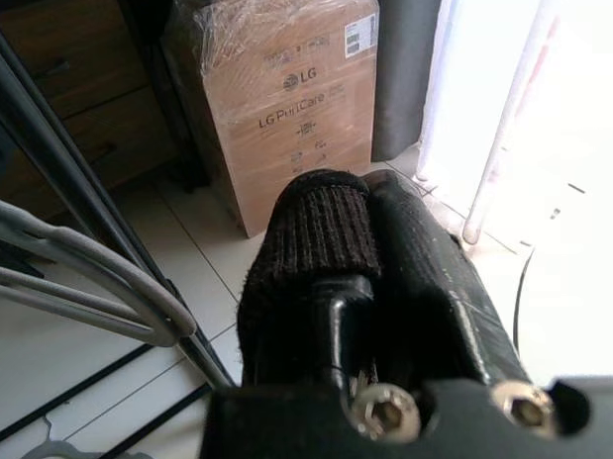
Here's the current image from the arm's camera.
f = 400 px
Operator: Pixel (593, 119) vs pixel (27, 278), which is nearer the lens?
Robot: Pixel (27, 278).
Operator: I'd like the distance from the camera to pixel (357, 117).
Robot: 94.6 cm.
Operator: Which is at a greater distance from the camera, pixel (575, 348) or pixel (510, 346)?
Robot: Pixel (575, 348).
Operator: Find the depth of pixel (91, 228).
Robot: 31.7 cm.
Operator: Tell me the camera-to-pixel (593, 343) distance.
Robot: 32.3 cm.
